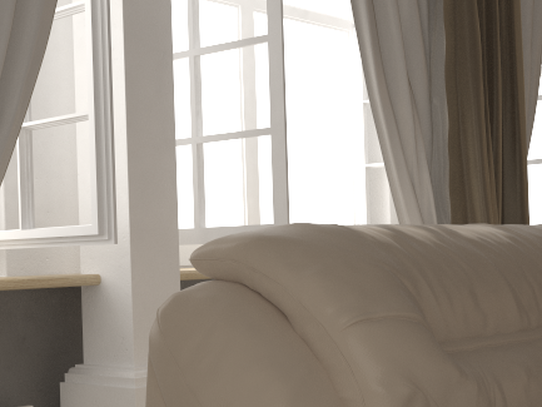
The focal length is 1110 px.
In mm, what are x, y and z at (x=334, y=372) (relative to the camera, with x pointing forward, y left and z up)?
(1844, -105, -280)

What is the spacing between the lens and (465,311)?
6.97 ft

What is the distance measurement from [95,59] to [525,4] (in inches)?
81.0

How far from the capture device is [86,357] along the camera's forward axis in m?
3.10

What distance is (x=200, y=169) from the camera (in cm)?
345

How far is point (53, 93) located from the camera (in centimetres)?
330

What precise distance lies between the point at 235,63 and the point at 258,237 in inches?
90.9

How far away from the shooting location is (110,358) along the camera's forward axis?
305 centimetres

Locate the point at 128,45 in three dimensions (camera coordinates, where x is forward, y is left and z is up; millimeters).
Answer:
(3045, 392, 432)

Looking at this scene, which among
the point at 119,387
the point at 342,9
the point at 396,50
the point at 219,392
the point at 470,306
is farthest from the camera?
the point at 342,9

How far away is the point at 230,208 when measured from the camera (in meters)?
4.23

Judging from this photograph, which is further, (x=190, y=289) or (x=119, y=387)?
(x=119, y=387)

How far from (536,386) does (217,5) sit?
2433 mm

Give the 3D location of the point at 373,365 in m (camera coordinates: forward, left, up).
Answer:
(1.81, -0.16, -0.26)

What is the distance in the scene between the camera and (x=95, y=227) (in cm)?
266

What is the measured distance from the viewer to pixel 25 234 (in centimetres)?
285

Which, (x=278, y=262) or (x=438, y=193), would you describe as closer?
(x=278, y=262)

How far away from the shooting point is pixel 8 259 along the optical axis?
3.12m

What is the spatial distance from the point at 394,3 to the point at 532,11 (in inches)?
38.3

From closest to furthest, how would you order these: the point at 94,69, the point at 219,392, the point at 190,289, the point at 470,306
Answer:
the point at 219,392
the point at 190,289
the point at 470,306
the point at 94,69

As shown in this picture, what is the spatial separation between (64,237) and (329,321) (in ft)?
3.66

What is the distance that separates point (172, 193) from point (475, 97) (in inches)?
41.6

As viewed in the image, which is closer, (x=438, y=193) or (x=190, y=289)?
(x=190, y=289)
